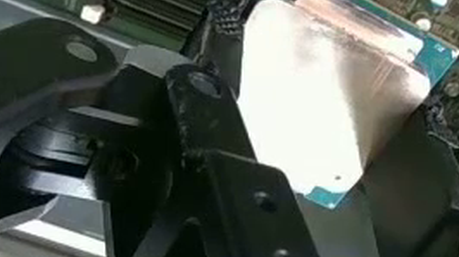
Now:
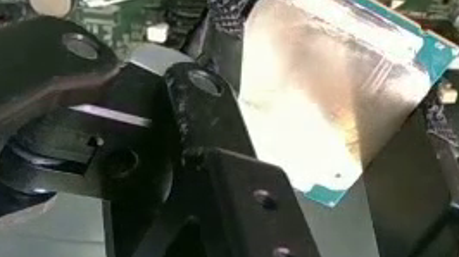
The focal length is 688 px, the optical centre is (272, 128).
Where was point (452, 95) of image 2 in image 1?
hidden
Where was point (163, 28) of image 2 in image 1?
out of view
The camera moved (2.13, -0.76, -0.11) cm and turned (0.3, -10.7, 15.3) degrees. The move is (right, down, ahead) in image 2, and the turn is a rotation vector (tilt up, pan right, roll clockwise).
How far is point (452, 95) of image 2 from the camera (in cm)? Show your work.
Match in image 1: hidden, so can't triangulate
Depth ≈ 34.4 cm
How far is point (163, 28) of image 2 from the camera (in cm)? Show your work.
Match in image 1: out of view, so can't triangulate
Depth ≈ 32.8 cm
